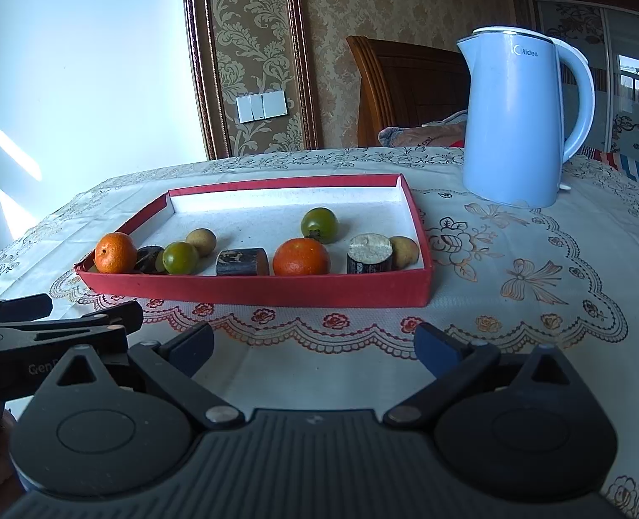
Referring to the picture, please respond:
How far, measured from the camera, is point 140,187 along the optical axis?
57.4 centimetres

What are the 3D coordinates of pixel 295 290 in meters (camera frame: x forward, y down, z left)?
(0.211, 0.021, 0.017)

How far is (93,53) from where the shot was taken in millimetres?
611

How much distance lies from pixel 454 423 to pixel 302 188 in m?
0.342

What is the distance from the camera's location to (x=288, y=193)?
37.3 centimetres

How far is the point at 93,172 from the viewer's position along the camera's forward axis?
0.787 meters

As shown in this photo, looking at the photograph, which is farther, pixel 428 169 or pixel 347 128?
pixel 347 128

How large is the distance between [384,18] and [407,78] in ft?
1.088

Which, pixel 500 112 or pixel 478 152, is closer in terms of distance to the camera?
pixel 500 112

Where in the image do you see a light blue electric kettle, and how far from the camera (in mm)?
(519,122), 295 mm

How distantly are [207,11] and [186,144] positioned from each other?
456 millimetres

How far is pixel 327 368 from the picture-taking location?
17.7cm

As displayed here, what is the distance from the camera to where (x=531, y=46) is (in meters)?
0.235

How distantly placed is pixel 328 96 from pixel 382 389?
3.922ft

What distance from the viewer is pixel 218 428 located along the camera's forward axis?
5.3 centimetres

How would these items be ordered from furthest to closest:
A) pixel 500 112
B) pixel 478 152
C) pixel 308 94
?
1. pixel 308 94
2. pixel 478 152
3. pixel 500 112

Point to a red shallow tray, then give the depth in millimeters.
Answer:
(256, 296), 221 millimeters

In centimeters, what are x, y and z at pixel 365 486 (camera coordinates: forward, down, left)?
(3.9, 3.6, -0.7)

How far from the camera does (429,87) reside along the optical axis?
4.092 feet
